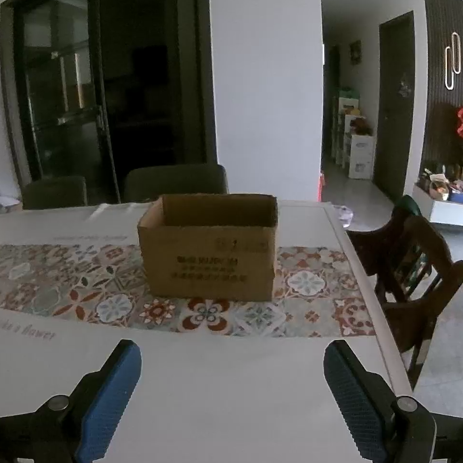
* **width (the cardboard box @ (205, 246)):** 227 mm
